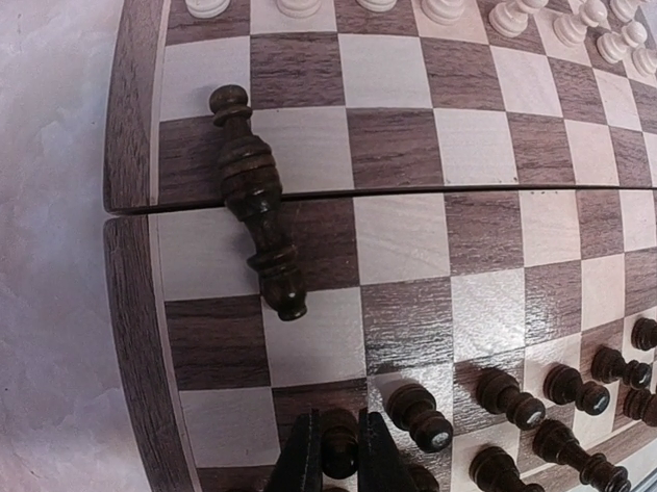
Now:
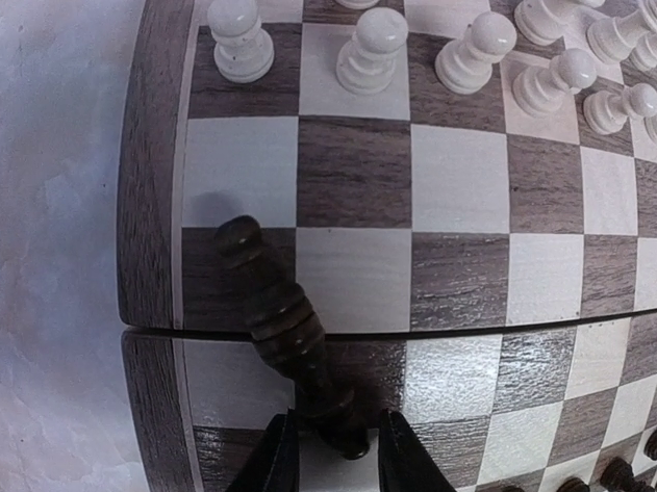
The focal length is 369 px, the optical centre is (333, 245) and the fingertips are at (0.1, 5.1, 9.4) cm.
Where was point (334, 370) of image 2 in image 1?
[289, 227]
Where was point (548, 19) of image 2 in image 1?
out of view
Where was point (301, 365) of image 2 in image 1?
[255, 200]
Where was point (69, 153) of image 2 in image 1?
[63, 103]
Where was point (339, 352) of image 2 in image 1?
[293, 210]
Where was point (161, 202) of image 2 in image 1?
[143, 105]
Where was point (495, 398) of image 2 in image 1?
[450, 259]
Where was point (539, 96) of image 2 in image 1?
[441, 4]
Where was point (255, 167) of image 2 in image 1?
[217, 72]
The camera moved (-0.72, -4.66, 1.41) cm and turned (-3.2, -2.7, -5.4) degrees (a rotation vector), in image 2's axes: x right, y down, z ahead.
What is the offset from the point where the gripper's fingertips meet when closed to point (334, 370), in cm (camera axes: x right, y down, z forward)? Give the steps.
In image 1: (289, 227)
Lens distortion: small
Without the rotation = (289, 227) rotated by (3.2, 2.7, 5.4) degrees = (309, 203)
Shift in y = 203 - 370 = -167 px
Pixels from centre = 203 - 245 = -42 px
Depth = (focal length * move down - pixels from centre * move ahead) / shift = (369 * (-4.66) - (-42) * 1.41) / (-167) = (-1719.54 - (-59.22)) / (-167) = -1660.32 / (-167) = 9.9 cm
Right of the camera = (x - centre x) * depth / focal length = (334 - 333) * 9.9 / 369 = 0.0 cm
Down from the camera = (y - centre y) * depth / focal length = (370 - 245) * 9.9 / 369 = 3.4 cm
From the fingertips = (right, down, depth) - fingertips = (0.0, 3.4, 9.9) - (0.1, 5.1, 9.4) = (-0.1, -1.7, 0.5) cm
Would closing now pinch that exact spot? maybe
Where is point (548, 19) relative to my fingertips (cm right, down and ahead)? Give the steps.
In image 1: out of view, so can't triangulate
Depth by eye ≈ 8.6 cm
Right of the camera ≈ 6.7 cm
Down from the camera ≈ -7.1 cm
From the fingertips = (right, down, depth) - fingertips = (6.7, -7.1, 8.6) - (0.1, 5.1, 9.4) = (6.6, -12.2, -0.8) cm
Would closing now pinch that exact spot? no
